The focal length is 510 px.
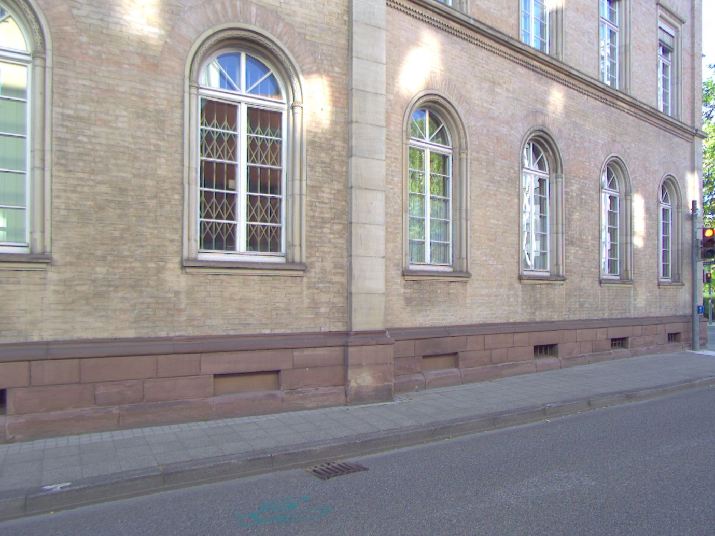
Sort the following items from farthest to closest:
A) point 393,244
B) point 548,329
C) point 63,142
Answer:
point 548,329
point 393,244
point 63,142

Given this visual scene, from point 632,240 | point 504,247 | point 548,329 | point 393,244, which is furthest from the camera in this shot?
point 632,240

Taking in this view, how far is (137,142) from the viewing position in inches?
225

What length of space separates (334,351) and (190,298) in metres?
1.97

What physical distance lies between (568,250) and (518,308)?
6.61 ft

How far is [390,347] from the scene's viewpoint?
7.60 m

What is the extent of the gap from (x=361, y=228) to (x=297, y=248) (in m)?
0.99

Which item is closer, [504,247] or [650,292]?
[504,247]

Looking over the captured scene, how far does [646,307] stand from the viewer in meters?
13.1

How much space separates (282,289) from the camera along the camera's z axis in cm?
652

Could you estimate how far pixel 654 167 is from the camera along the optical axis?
1355 cm

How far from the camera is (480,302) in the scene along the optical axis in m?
9.03

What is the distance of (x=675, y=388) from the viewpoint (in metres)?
8.73

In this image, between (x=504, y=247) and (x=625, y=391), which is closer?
(x=625, y=391)

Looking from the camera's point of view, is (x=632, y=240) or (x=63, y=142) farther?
(x=632, y=240)

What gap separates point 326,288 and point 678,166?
12539 mm

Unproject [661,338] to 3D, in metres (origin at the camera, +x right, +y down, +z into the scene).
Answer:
(7.95, 1.77, 13.40)

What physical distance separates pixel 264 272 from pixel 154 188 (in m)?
1.58

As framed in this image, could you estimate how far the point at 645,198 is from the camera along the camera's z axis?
13.2 meters

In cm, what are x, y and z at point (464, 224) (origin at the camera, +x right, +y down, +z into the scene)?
(183, -72, 881)

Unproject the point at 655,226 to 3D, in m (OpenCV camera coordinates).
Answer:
(8.14, -1.08, 14.06)

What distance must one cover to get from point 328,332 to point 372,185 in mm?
2036

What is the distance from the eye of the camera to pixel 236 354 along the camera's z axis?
6.13 metres
